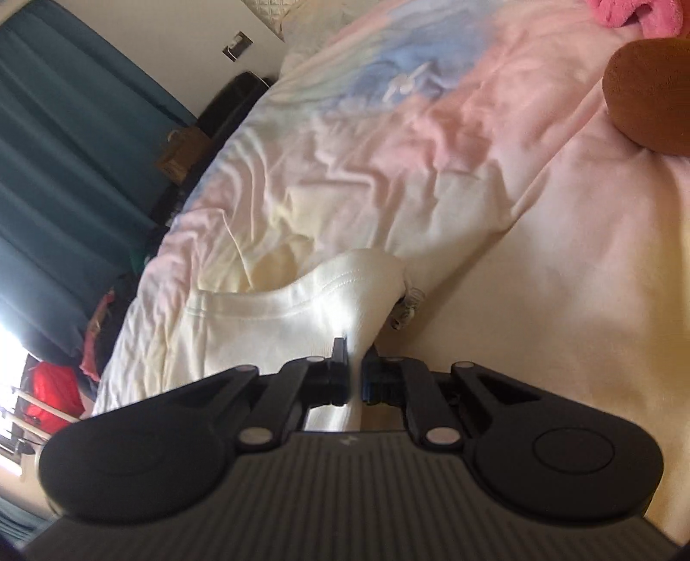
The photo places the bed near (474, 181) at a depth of 0.188 m.
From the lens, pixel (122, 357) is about 0.480 m away.
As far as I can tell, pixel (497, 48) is 0.236 m from the camera.
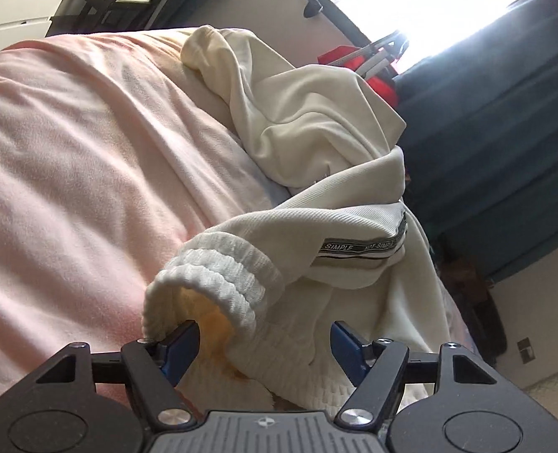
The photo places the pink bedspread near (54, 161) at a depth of 0.145 m.
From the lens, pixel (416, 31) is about 1.430 m away.
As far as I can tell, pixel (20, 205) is 0.119 m from the camera.
